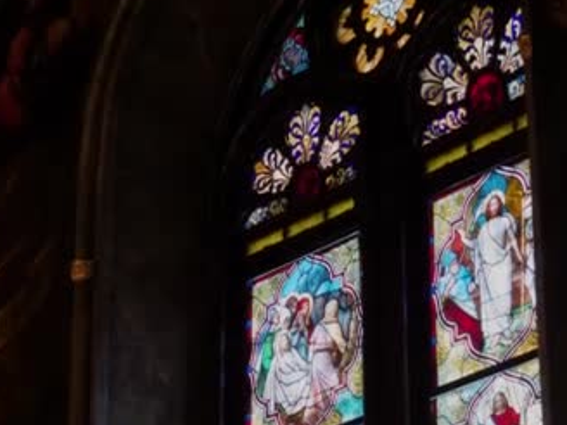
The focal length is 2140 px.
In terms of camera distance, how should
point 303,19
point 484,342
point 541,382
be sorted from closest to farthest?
point 541,382
point 484,342
point 303,19

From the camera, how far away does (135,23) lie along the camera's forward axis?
1146 centimetres

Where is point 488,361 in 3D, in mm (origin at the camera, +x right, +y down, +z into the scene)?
(918, 670, 9591)

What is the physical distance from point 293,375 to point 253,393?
0.34 m

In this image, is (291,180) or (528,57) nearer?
(528,57)

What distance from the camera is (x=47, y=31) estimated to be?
39.3 feet

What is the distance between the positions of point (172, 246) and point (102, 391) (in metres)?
0.98

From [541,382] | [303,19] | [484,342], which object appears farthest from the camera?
[303,19]

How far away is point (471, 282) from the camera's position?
986 cm

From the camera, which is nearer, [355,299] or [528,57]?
[528,57]

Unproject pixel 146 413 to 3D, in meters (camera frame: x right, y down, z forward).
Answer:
(-0.70, 1.03, 10.89)

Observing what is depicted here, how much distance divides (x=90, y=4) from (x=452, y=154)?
8.29 ft

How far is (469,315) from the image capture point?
9803 millimetres

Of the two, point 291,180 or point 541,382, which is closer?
point 541,382

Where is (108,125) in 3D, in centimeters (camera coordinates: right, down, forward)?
(-93, -46, 1136)

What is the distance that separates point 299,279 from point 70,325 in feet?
3.99

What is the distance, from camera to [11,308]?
11.5 meters

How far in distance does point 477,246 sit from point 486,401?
78cm

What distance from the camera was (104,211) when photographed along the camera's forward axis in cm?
1120

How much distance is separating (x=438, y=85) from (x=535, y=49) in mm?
1920

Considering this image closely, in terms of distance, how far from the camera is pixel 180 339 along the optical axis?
1116cm

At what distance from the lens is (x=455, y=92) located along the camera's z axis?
1041 centimetres

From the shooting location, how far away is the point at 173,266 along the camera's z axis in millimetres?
11311
